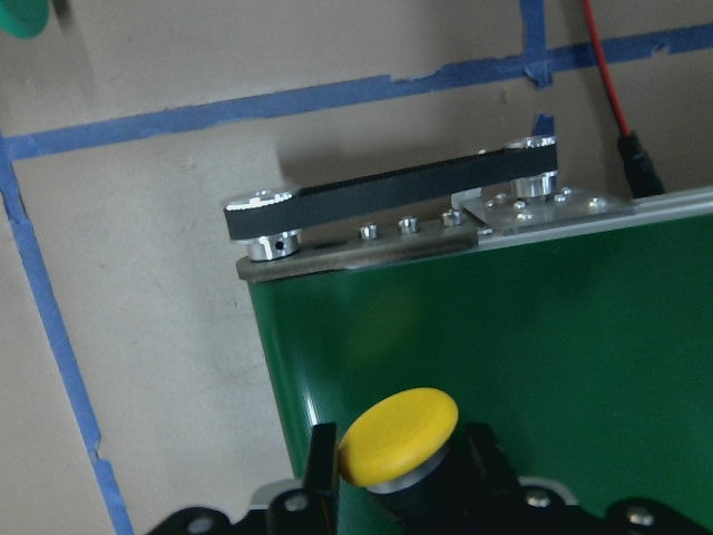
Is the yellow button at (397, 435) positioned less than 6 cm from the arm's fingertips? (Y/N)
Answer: Y
